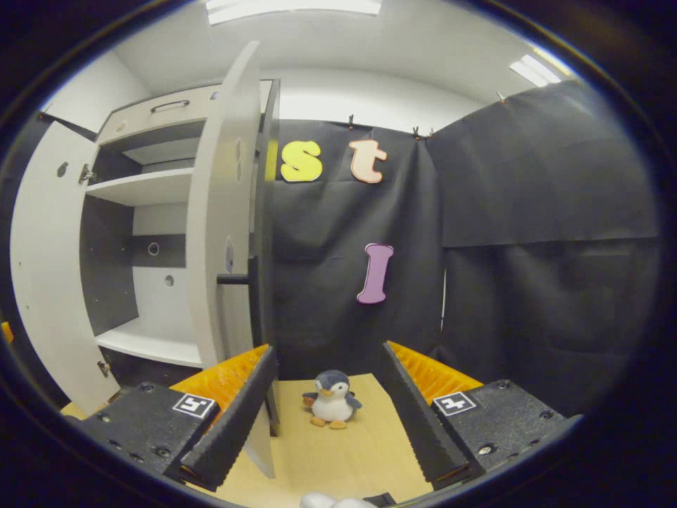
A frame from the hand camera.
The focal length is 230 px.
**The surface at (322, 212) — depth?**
The depth is 0.991m.

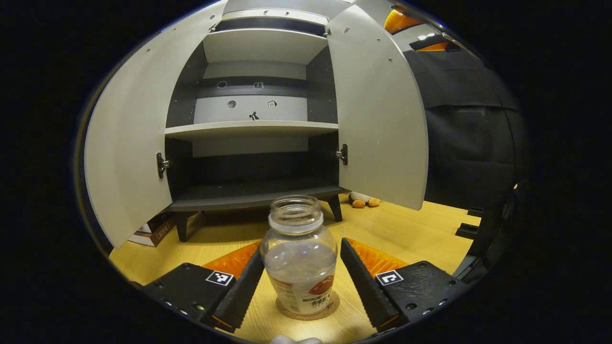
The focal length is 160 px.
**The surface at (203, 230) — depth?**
The depth is 0.378m.

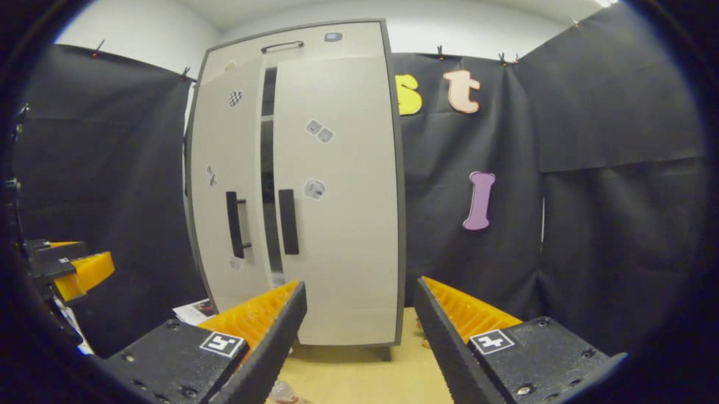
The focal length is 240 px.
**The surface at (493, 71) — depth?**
The depth is 0.951m.

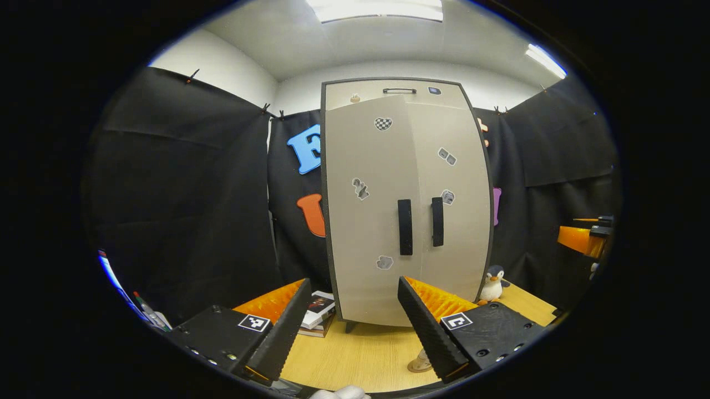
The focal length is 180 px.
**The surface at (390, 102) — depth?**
The depth is 0.388m.

